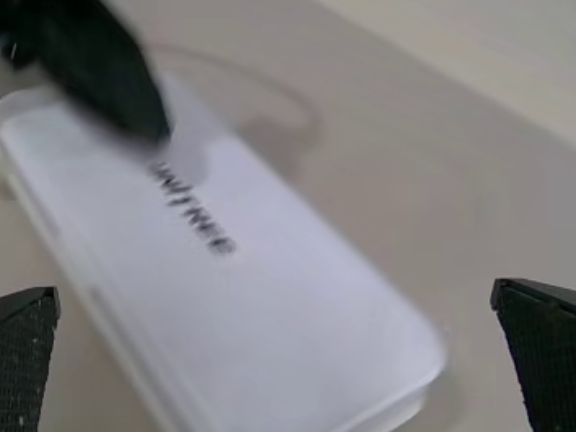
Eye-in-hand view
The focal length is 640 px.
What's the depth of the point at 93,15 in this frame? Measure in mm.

233 mm

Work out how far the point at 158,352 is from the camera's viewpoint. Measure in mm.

205 mm

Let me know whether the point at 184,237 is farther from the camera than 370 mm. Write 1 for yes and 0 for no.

0

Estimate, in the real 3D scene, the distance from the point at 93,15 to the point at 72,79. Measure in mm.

27 mm

